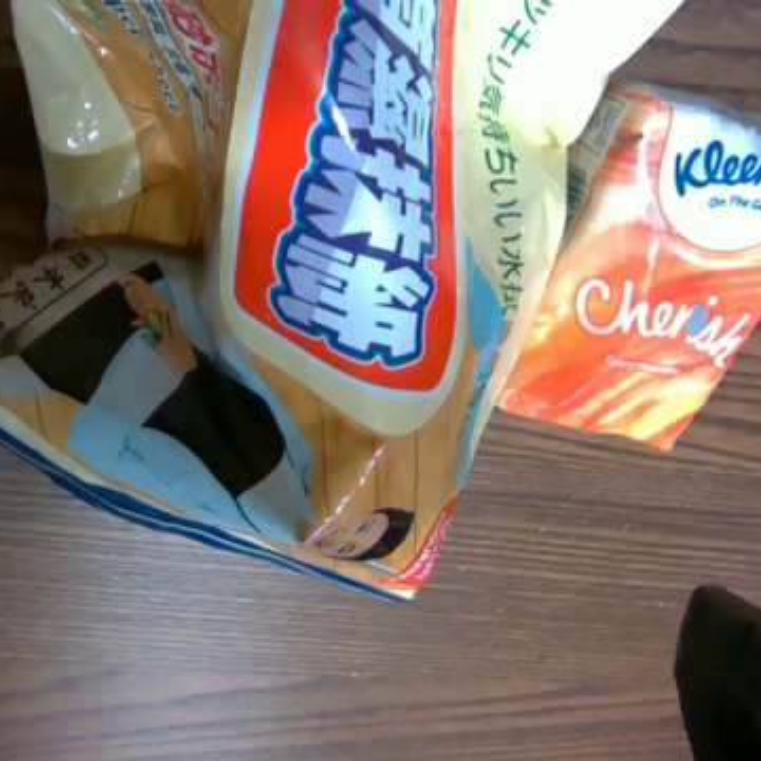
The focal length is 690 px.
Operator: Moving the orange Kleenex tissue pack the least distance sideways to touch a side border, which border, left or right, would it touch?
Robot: Right
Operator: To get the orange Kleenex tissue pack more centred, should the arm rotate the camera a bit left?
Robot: No
